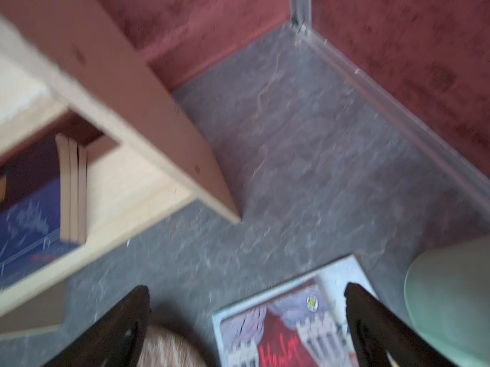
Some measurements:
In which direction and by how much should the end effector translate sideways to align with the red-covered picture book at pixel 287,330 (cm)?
4.8 centimeters right, roughly.
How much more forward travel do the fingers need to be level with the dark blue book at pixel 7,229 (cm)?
Roughly 11.0 centimeters ahead of the tips.
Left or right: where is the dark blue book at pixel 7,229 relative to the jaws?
Going by the photo, left.
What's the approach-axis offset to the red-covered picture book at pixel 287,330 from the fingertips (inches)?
That'd be 3.0 inches.
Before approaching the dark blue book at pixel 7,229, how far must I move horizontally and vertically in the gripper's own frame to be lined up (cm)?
Shift 25.4 centimeters left and 5.4 centimeters down.
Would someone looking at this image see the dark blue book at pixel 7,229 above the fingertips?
Yes.
